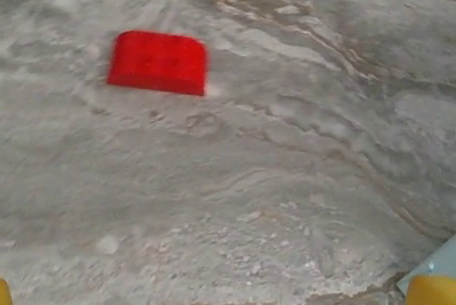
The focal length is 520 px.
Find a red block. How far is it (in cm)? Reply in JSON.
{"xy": [149, 60], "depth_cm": 32.3}
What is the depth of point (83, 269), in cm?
27.8
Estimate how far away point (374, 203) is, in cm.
32.0
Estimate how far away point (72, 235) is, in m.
0.286
